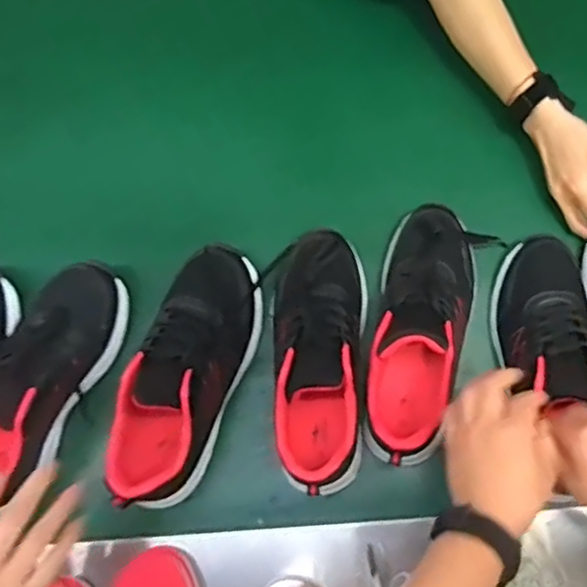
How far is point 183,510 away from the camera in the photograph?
26.67 inches

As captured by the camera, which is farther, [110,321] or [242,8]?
[242,8]

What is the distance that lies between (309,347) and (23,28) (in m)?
0.588

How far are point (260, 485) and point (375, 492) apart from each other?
5.25 inches

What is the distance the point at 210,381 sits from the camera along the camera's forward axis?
624 mm

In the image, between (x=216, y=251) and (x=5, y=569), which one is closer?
(x=5, y=569)

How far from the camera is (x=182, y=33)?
872mm

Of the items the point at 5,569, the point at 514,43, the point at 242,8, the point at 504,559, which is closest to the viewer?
the point at 504,559

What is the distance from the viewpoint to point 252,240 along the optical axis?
35.31 inches

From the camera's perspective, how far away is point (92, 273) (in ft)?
2.299

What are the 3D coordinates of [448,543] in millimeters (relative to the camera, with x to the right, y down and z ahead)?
(109, 173, 425)

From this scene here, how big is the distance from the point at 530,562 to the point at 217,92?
0.692 m

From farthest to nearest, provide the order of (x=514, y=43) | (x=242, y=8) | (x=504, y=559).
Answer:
1. (x=242, y=8)
2. (x=514, y=43)
3. (x=504, y=559)

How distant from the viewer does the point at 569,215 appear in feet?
2.129

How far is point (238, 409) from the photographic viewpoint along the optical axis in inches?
27.57

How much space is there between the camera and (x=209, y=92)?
2.895 ft

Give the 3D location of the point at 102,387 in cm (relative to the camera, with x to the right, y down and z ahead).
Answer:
(-18.8, 9.6, 68.1)

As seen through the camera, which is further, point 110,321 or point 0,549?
point 110,321

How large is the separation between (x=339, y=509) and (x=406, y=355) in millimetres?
197

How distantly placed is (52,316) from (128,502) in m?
0.205

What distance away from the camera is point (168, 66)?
34.63 inches

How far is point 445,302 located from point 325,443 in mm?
190

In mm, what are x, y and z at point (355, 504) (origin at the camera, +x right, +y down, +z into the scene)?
(74, 240, 713)
